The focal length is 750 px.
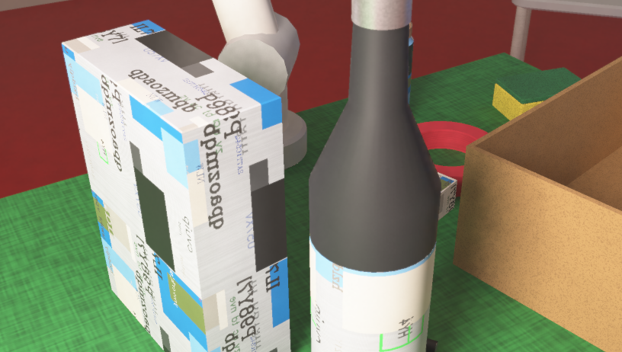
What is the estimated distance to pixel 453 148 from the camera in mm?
822

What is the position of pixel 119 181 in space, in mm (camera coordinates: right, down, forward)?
(-132, 4, 518)

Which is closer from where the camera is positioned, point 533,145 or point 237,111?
point 237,111

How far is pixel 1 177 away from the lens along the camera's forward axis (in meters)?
2.077

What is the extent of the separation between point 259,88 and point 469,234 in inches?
10.37

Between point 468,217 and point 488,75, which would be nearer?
point 468,217

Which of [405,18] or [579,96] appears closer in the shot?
[405,18]

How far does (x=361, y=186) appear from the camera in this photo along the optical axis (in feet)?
1.305

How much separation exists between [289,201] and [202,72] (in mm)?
291

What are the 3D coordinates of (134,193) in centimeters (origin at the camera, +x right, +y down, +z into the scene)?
(-11.8, 1.1, 50.1)

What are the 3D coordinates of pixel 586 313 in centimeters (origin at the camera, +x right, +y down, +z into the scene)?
(20.9, 10.4, 56.8)

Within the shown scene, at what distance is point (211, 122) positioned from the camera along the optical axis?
1.362 feet

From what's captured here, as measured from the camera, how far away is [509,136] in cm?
62.8

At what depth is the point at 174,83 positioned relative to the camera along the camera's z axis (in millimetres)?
456

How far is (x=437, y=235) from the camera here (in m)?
0.694

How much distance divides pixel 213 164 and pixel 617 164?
1.706 ft

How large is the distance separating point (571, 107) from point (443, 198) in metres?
0.144

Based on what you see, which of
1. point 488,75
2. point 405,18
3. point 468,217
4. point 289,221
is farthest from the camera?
point 488,75

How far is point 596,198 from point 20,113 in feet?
6.772

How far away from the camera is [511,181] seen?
574 mm

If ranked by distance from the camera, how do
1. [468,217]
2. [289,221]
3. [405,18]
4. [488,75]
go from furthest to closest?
[488,75]
[289,221]
[468,217]
[405,18]

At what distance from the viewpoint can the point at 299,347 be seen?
577 mm

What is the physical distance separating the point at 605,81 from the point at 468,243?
22.7 centimetres
